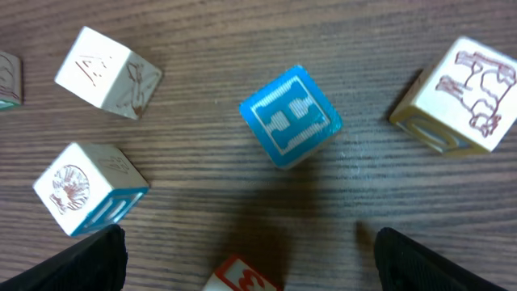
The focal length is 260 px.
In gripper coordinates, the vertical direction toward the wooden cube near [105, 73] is up.
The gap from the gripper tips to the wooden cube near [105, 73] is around 4.0 inches.
